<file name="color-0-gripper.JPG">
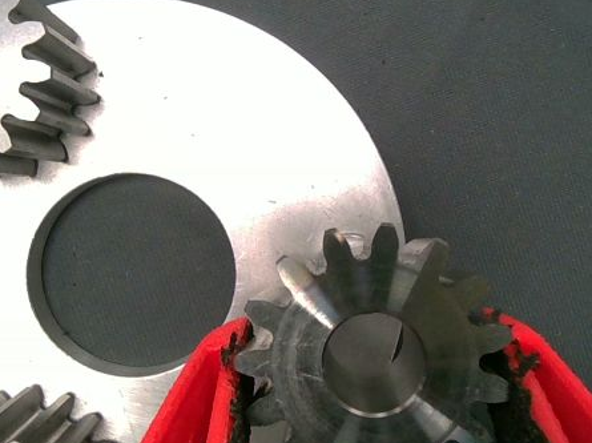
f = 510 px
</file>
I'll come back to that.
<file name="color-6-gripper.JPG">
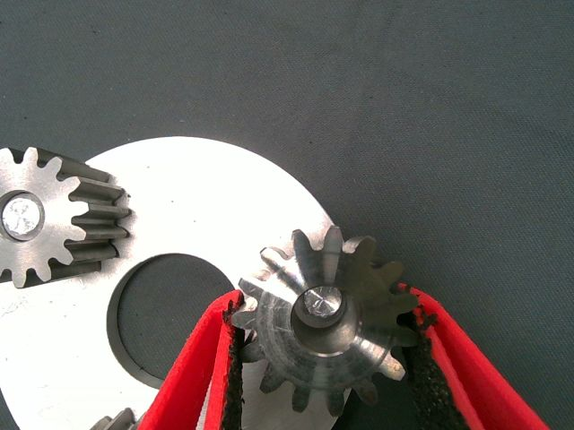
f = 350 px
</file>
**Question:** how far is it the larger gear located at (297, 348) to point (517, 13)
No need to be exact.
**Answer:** 159 mm

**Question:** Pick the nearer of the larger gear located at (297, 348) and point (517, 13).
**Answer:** The larger gear located at (297, 348)

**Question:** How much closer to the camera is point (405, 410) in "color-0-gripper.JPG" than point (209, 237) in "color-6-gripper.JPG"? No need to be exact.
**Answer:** 53 mm

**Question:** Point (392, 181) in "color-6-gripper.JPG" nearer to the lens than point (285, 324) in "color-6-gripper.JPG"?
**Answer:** No

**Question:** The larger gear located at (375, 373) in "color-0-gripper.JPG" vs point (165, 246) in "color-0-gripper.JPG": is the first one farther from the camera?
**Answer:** No

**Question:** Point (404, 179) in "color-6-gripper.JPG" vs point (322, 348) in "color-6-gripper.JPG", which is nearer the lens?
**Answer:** Point (322, 348) in "color-6-gripper.JPG"

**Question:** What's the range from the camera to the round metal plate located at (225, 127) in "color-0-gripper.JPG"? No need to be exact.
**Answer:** 127 mm

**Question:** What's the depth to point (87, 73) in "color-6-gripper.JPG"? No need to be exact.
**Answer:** 140 mm

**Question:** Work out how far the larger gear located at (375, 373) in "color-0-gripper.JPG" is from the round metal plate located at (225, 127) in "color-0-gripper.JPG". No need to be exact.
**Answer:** 73 mm

